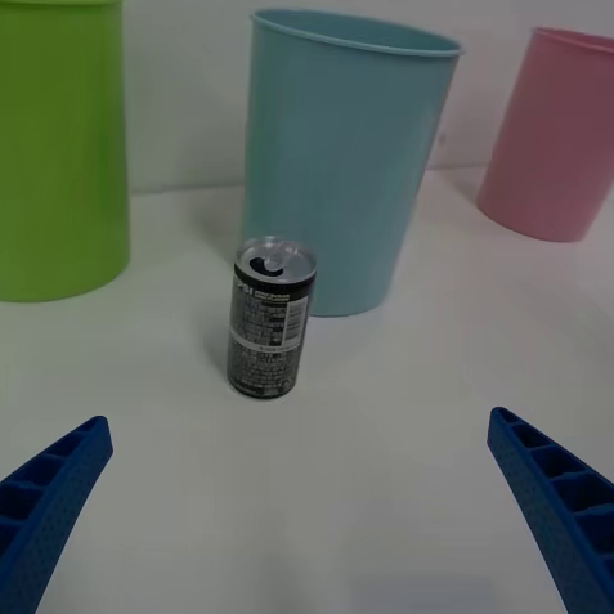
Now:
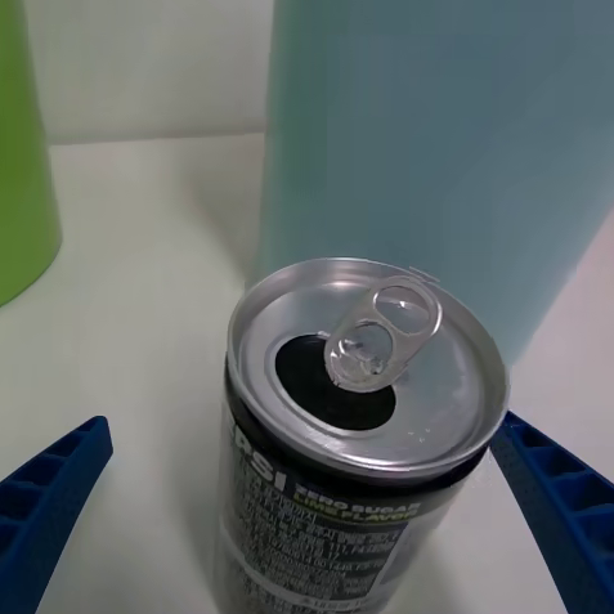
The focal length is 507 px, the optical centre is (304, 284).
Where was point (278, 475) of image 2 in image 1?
[250, 289]
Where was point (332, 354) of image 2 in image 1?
[265, 262]
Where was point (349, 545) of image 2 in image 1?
[271, 313]
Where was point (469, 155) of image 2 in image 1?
[325, 202]
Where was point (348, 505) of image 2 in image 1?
[269, 294]
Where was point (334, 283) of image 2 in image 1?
[267, 244]
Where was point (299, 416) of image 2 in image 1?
[255, 273]
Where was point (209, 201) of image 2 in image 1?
[209, 231]
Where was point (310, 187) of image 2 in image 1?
[264, 218]
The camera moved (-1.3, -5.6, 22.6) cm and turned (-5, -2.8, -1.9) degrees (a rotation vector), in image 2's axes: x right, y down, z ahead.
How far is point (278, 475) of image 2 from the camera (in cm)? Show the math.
In image 1: (250, 289)
Lens distortion: small
Corrected for the turn = (250, 289) rotated by (5, 2.8, 1.9) degrees = (275, 243)
Parallax in y = 243 - 475 = -232 px
Pixels from centre = 243 - 284 = -41 px
Depth = (focal length * move down - pixels from centre * move ahead) / parallax = (507 * (-5.6) - (-41) * 22.6) / (-232) = (-2839.2 - (-926.6)) / (-232) = -1912.6 / (-232) = 8.2 cm
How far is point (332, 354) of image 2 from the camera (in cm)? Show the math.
In image 1: (265, 262)
Lens distortion: small
Corrected for the turn = (265, 262) rotated by (5, 2.8, 1.9) degrees = (291, 217)
Parallax in y = 217 - 354 = -137 px
Pixels from centre = 217 - 284 = -67 px
Depth = (focal length * move down - pixels from centre * move ahead) / parallax = (507 * (-5.6) - (-67) * 22.6) / (-137) = (-2839.2 - (-1514.2)) / (-137) = -1325 / (-137) = 9.7 cm
